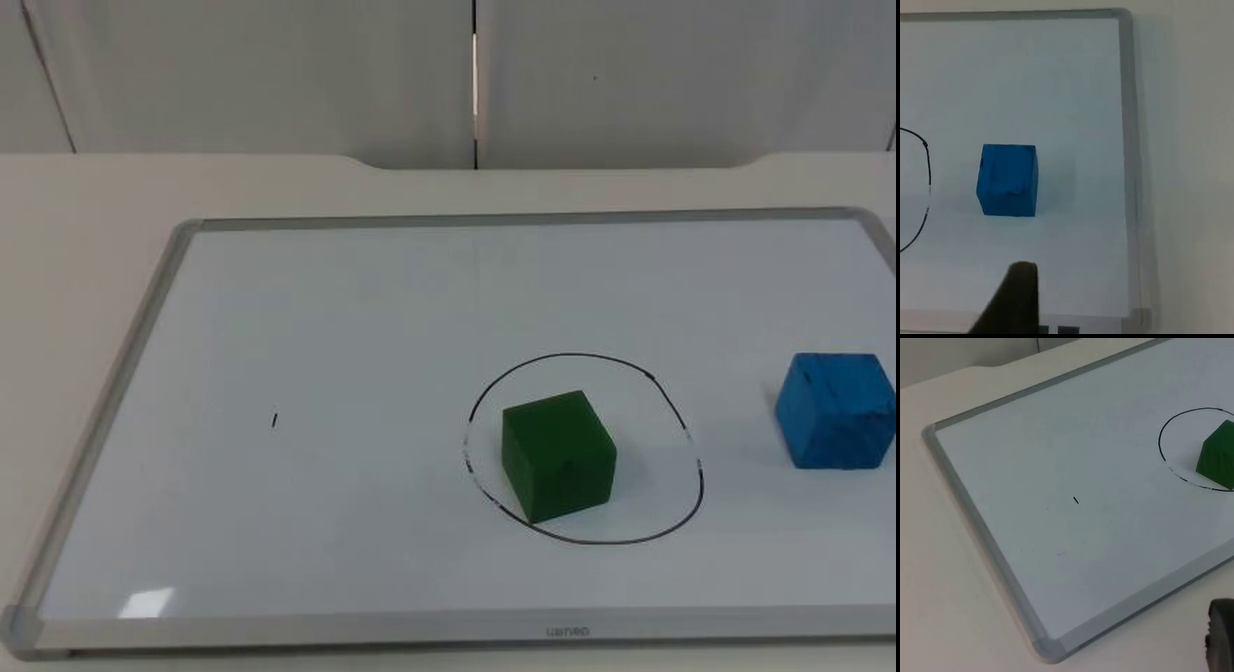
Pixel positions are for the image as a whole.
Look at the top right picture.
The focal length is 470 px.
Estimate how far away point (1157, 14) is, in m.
0.582
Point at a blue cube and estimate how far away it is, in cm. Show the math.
Position in the image: (1007, 178)
Opposite edges: (1006, 215), (1008, 144)
Span in the image = sqrt((1008 - 1006)^2 + (215 - 144)^2) = 71 px
Real span: about 6.8 cm
Depth = focal length * real span / span in the image = 470 * 6.8 / 71 = 45.0 cm
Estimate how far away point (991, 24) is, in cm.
58.8
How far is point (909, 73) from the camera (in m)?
0.557
